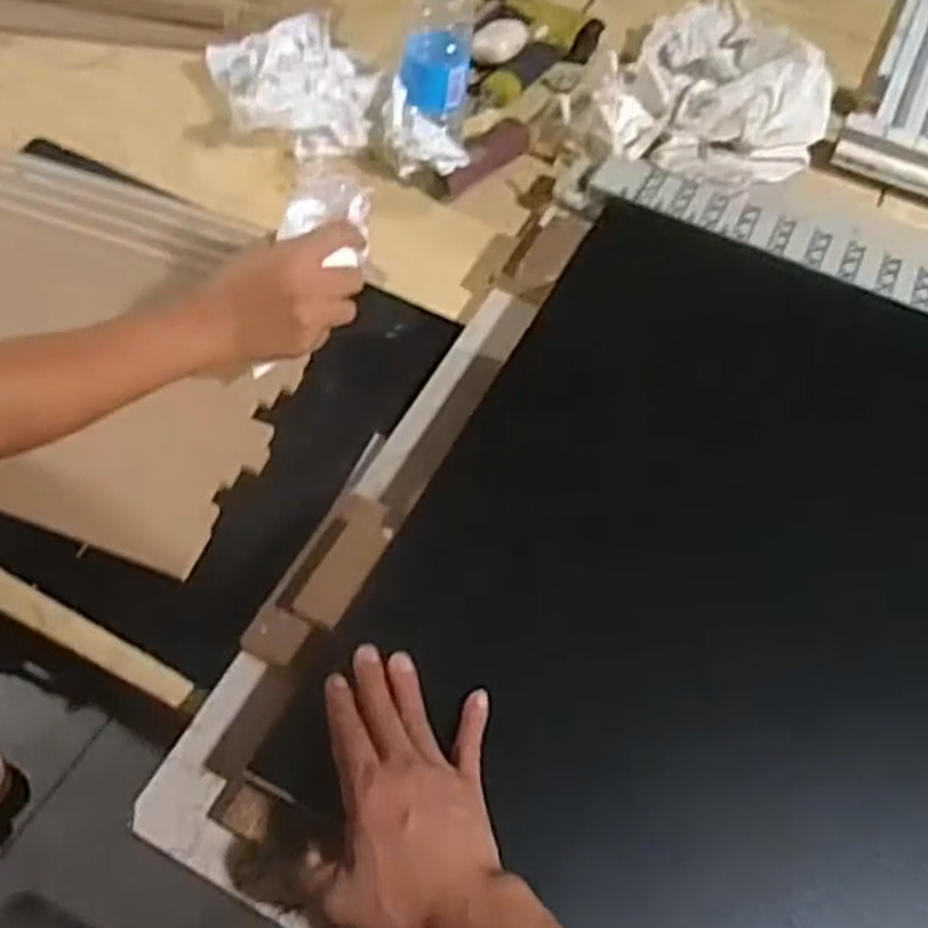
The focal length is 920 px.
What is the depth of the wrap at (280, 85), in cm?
91.5
